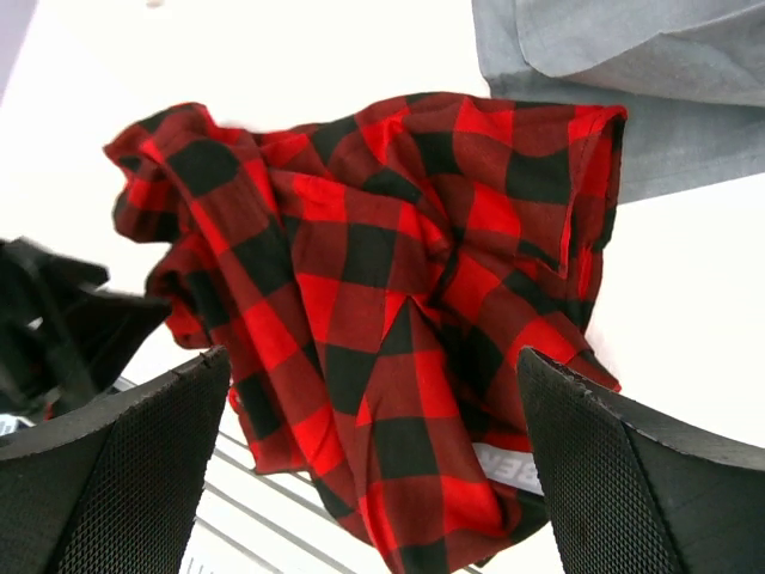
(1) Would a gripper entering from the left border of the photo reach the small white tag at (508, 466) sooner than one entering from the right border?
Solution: No
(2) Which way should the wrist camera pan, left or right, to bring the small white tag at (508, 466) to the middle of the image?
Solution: Right
